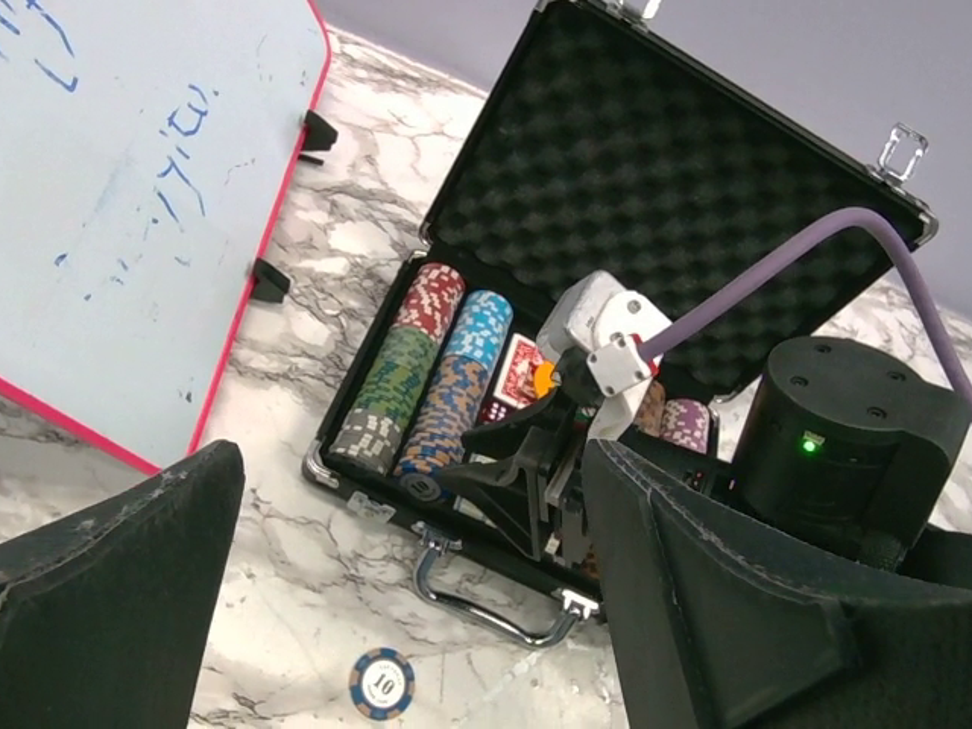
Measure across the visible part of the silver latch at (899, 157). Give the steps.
Physical size ≈ 3.4 cm
Endpoints: (888, 181), (913, 131)
Size in the image = √((913 - 888)² + (181 - 131)²) = 56 px
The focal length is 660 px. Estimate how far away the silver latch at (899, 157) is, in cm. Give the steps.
Depth = focal length · physical size / size in the image = 660 · 3.4 / 56 = 40.1 cm
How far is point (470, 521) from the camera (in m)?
0.423
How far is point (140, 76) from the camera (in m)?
0.374
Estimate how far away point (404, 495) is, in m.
0.415
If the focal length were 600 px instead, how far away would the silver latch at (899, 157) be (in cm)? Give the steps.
Depth = focal length · physical size / size in the image = 600 · 3.4 / 56 = 36.4 cm
